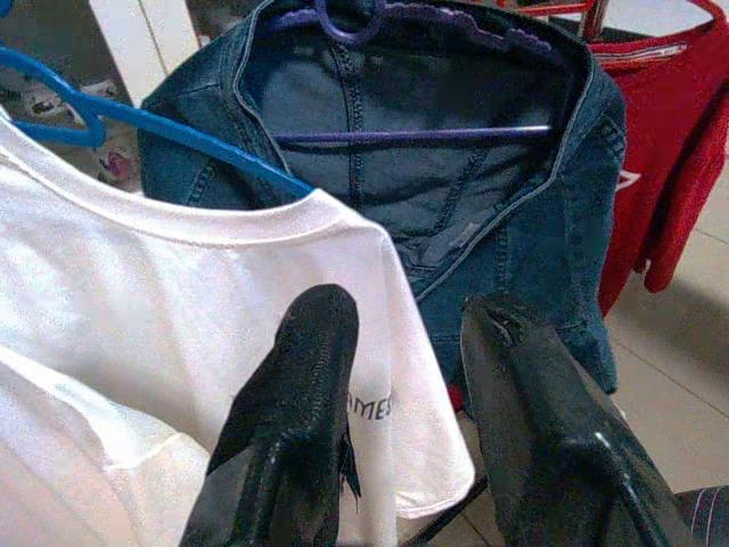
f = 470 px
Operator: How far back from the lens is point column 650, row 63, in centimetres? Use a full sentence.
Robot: Point column 650, row 63 has a depth from the camera of 42.7 centimetres.
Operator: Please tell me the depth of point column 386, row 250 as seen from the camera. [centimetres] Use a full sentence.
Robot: From the viewpoint of this photo, point column 386, row 250 is 22.9 centimetres away.
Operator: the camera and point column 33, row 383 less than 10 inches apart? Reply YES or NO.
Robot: YES
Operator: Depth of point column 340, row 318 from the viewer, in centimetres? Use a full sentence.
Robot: Along the camera's viewing axis, point column 340, row 318 is 8.4 centimetres out.
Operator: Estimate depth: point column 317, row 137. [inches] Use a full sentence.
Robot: The distance between the lens and point column 317, row 137 is 13.0 inches.
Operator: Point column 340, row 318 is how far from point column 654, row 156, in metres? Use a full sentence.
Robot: The direct distance between point column 654, row 156 and point column 340, row 318 works out to 0.509 metres.
